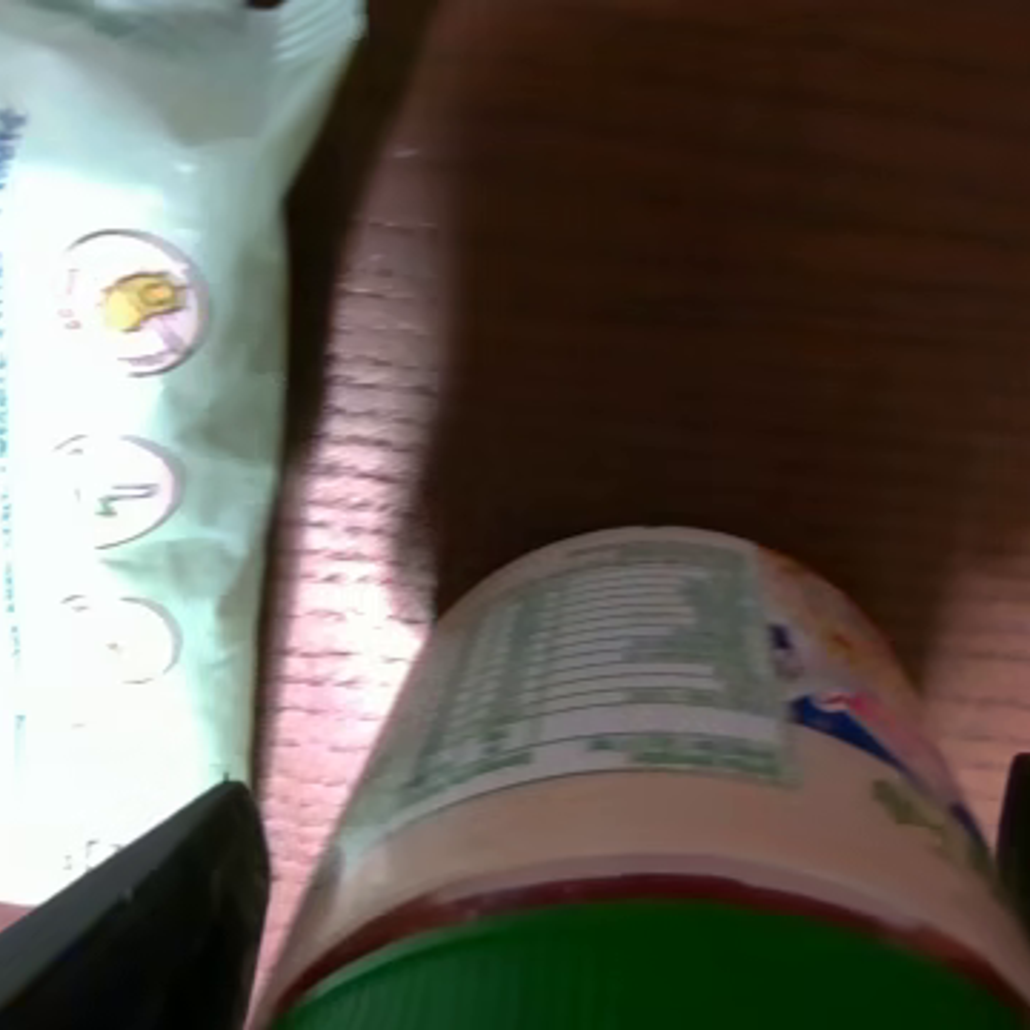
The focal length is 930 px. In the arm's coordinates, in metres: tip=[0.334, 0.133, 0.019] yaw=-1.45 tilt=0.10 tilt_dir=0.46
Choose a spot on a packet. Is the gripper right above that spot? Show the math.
Packet: at (110, 115)
Spot straight below the gripper: (620, 696)
Error right in the image ≈ -0.042 m
Error up in the image ≈ 0.071 m
Image right, in the arm's axes = (cos(yaw), sin(yaw)) = (cos(-1.45), sin(-1.45)) = (0.121, -0.993)
Image up, in the arm's axes = (-sin(yaw), cos(yaw)) = (0.993, 0.121)
Move = error right * image right + error up * image up = -0.042 * (0.121, -0.993) + 0.071 * (0.993, 0.121) = (0.065, 0.050) m
Target = tip + move = (0.334, 0.133) + (0.065, 0.050) = (0.399, 0.183) m
Length of the move = sqrt(0.065^2 + 0.050^2) = 0.082 m
Lined up (within 0.02 m)? 0.082 >= 0.02, so no
